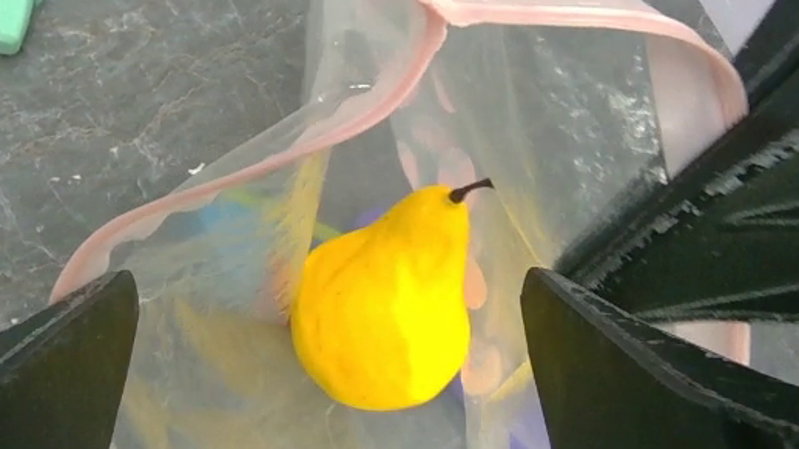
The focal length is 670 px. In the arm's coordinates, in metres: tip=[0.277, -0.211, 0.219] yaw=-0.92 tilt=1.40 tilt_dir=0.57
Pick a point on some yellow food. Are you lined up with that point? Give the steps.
Yellow food: pixel (380, 317)
Where the gripper would land if lowered straight down: (158, 437)
Error right in the image ~ 0.054 m
Error up in the image ~ 0.027 m
Image right, in the arm's axes = (cos(yaw), sin(yaw)) = (cos(-0.92), sin(-0.92)) = (0.606, -0.796)
Image up, in the arm's axes = (-sin(yaw), cos(yaw)) = (0.796, 0.606)
Move = error right * image right + error up * image up = 0.054 * (0.606, -0.796) + 0.027 * (0.796, 0.606) = (0.054, -0.027) m
Goal = tip + move = (0.277, -0.211) + (0.054, -0.027) = (0.331, -0.238) m
Distance to move = sqrt(0.054**2 + (-0.027)**2) = 0.060 m
Lined up (within 0.02 m)? 0.060 >= 0.02, so no
